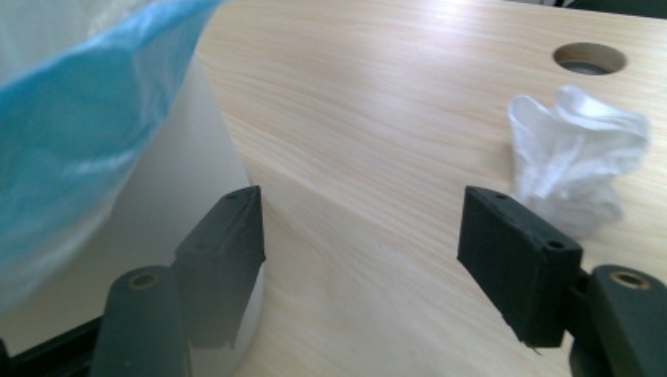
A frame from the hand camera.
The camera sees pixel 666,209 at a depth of 6.9in.
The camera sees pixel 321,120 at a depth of 10.4in.
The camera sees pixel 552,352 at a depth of 5.6in.
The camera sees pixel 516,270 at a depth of 3.0in.
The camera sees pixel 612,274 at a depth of 2.5in.
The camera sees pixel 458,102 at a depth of 10.1in.
